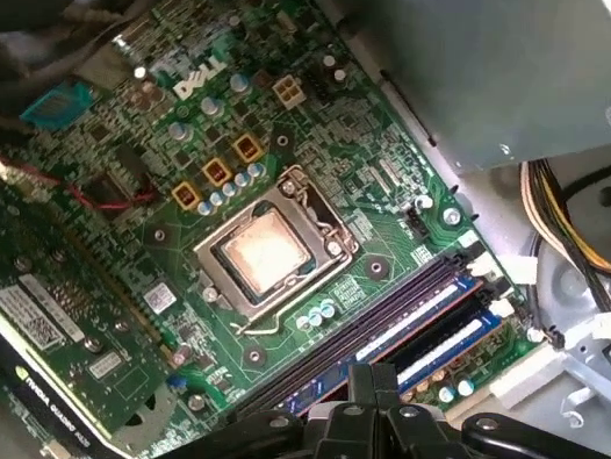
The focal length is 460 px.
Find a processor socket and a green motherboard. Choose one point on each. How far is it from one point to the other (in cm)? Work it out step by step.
Processor socket: at (279, 249), depth ≈ 21.8 cm
Green motherboard: at (184, 239), depth ≈ 22.3 cm
Offset across the image ≈ 4.7 cm
Depth offset = 22.3 − 21.8 = 0.5 cm
Distance = √(offset across the image² + depth offset²) = √(4.7² + 0.5²) = 4.7 cm
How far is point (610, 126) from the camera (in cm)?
9.4
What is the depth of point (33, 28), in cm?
13.7
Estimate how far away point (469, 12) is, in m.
0.115
